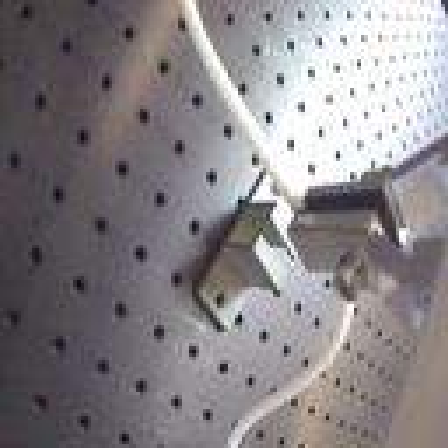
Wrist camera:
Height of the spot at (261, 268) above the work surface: 2.6 cm
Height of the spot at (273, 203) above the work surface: 2.6 cm
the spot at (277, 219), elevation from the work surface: 2.8 cm
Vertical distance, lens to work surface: 18.1 cm
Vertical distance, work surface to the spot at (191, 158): 0.0 cm
